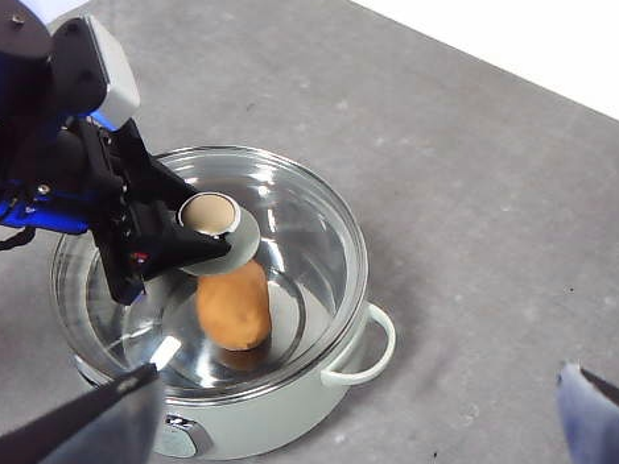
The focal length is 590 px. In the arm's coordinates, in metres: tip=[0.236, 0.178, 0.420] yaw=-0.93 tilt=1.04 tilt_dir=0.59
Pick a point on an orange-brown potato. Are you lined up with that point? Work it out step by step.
Orange-brown potato: pixel (234, 302)
Going straight down, the gripper lands: below the image
Offset right in the image ≈ -0.078 m
Offset up in the image ≈ 0.214 m
Image right, in the arm's axes = (cos(yaw), sin(yaw)) = (cos(-0.93), sin(-0.93)) = (0.598, -0.802)
Image up, in the arm's axes = (-sin(yaw), cos(yaw)) = (0.802, 0.598)
Move = offset right · image right + offset up · image up = -0.078 · (0.598, -0.802) + 0.214 · (0.802, 0.598) = (0.125, 0.191) m
Goal = tip + move = (0.236, 0.178) + (0.125, 0.191) = (0.361, 0.369) m
Distance to move = √(0.125² + 0.191²) = 0.228 m
Lined up (within 0.02 m)? 0.228 ≥ 0.02, so no
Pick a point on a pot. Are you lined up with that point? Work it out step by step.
Pot: pixel (236, 405)
Going straight down, the gripper lands: below the image
Offset right in the image ≈ -0.060 m
Offset up in the image ≈ 0.115 m
Image right, in the arm's axes = (cos(yaw), sin(yaw)) = (cos(-0.93), sin(-0.93)) = (0.598, -0.802)
Image up, in the arm's axes = (-sin(yaw), cos(yaw)) = (0.802, 0.598)
Move = offset right · image right + offset up · image up = -0.060 · (0.598, -0.802) + 0.115 · (0.802, 0.598) = (0.056, 0.117) m
Goal = tip + move = (0.236, 0.178) + (0.056, 0.117) = (0.292, 0.295) m
Distance to move = √(0.056² + 0.117²) = 0.130 m
Lined up (within 0.02 m)? 0.130 ≥ 0.02, so no
